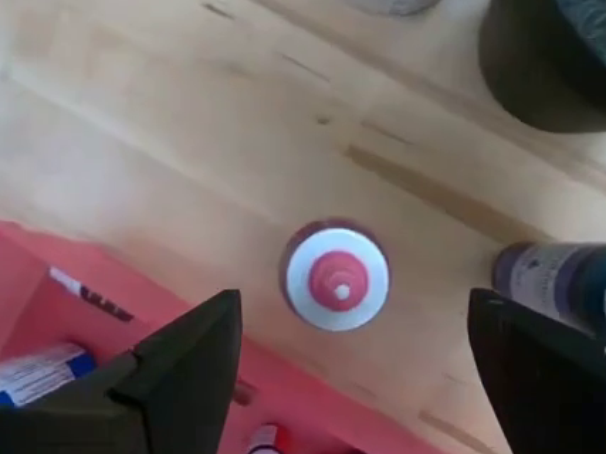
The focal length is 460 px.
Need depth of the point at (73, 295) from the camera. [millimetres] Depth: 220 mm.
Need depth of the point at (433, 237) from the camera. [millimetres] Depth: 215 mm.
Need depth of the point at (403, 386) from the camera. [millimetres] Depth: 213 mm.
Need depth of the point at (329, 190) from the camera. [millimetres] Depth: 218 mm.
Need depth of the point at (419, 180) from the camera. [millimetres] Depth: 216 mm.
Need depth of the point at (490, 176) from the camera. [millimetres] Depth: 215 mm.
